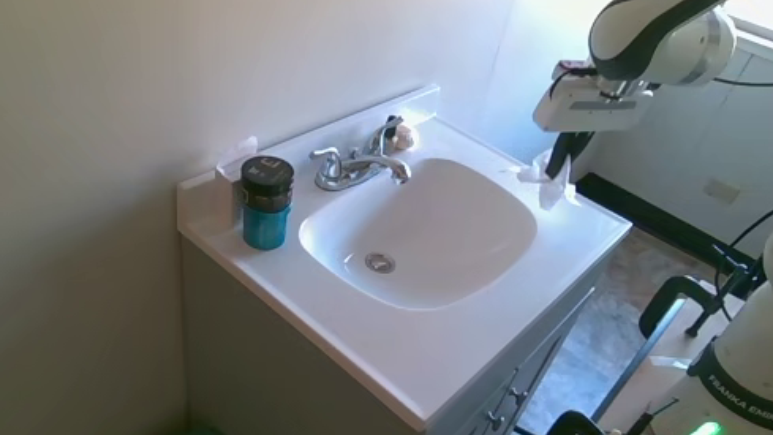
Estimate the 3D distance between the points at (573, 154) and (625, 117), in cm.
9.0
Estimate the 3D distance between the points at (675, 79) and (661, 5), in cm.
11.9
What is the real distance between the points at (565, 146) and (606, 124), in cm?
6.6
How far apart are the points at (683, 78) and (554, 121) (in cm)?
17.4
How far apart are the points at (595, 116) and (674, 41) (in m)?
0.212
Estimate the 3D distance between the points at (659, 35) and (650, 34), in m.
0.010
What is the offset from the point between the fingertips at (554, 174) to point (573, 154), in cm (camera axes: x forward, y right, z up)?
-3.8, 1.6, 2.6
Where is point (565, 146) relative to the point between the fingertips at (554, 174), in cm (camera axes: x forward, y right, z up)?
-5.6, -0.3, 3.5
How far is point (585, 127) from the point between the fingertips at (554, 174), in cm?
10.4
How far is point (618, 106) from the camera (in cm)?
92.3
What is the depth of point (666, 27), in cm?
67.2
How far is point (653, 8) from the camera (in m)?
0.679
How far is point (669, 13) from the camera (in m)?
0.664
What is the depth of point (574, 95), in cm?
86.4
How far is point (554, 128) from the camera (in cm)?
89.9
